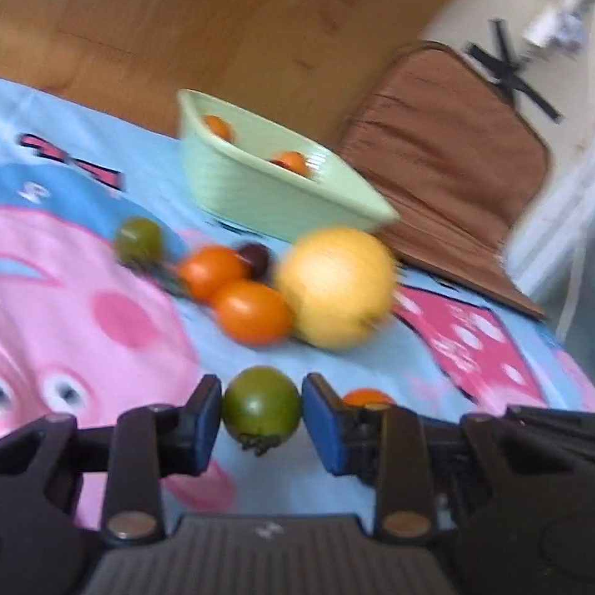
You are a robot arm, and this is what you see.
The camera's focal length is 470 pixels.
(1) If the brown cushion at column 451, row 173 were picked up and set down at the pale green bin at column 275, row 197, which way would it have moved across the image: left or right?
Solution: left
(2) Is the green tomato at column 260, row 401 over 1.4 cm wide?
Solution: yes
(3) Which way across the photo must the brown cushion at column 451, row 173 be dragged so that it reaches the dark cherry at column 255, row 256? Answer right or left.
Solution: left
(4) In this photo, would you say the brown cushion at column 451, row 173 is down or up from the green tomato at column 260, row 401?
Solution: up
